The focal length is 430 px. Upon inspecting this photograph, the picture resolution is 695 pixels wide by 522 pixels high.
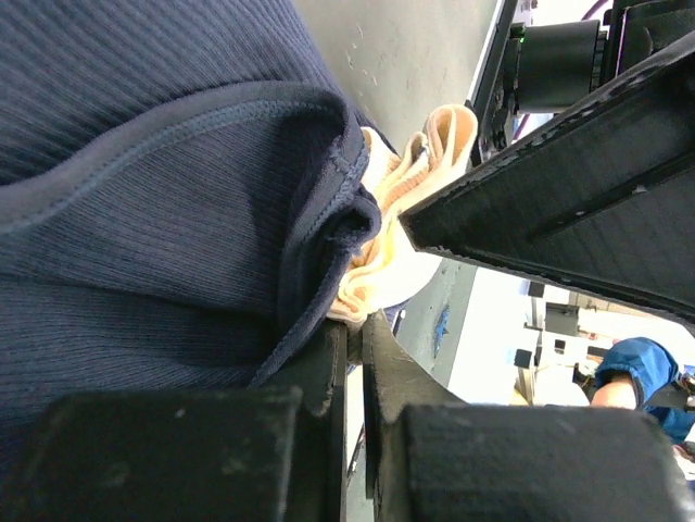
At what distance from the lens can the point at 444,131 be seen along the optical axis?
0.143 metres

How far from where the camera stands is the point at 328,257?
0.357 ft

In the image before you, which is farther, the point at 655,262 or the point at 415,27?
the point at 415,27

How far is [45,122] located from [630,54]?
0.317m

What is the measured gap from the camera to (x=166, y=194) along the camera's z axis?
3.17 inches

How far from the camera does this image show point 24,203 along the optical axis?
2.31 inches

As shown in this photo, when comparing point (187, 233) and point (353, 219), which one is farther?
point (353, 219)

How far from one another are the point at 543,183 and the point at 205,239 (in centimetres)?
8.4

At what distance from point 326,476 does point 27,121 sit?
0.070m

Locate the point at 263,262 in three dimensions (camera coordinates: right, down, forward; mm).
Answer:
(-22, 0, 104)

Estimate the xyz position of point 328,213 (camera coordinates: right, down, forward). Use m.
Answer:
(-0.006, -0.011, 0.099)

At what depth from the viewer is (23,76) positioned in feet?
0.210

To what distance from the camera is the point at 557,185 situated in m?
0.107

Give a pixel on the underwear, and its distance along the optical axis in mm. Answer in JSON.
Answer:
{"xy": [164, 162], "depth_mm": 78}

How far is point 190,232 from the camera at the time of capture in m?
0.087

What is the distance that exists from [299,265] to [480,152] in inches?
8.75

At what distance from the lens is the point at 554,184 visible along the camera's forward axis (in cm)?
10.8
